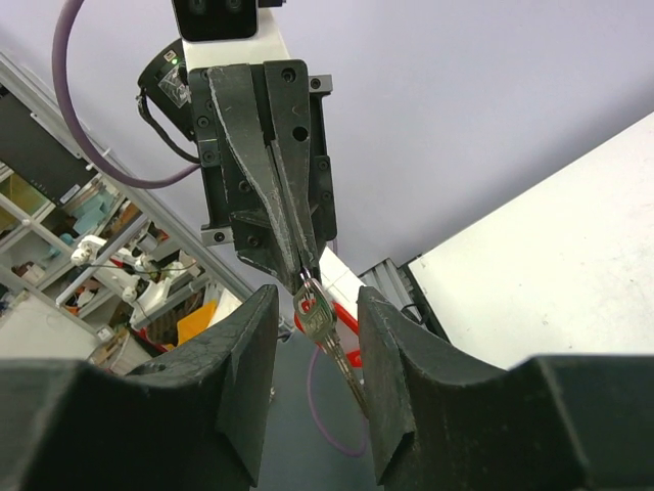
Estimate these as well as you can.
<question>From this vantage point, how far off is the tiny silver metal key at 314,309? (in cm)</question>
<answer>15.6 cm</answer>
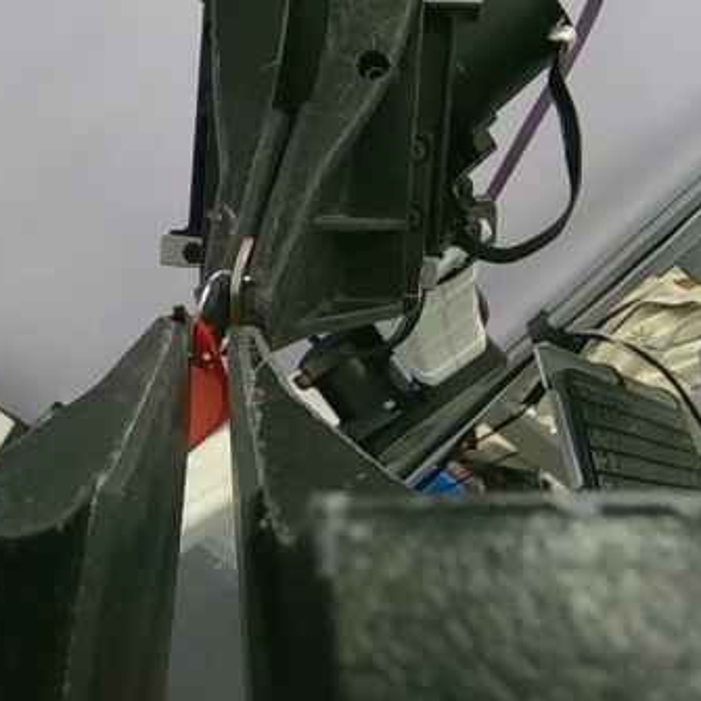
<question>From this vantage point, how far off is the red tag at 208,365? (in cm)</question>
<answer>15.3 cm</answer>
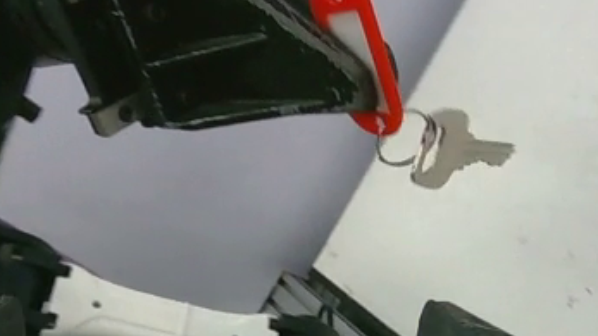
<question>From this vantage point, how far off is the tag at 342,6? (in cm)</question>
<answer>17.8 cm</answer>
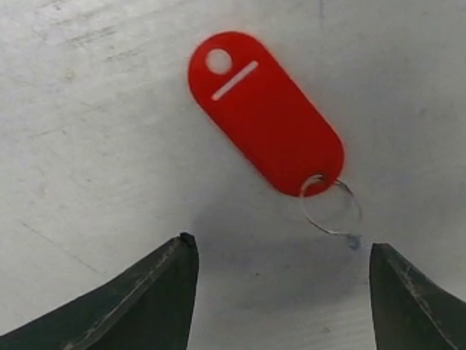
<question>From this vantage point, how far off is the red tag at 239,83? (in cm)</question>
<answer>14.0 cm</answer>
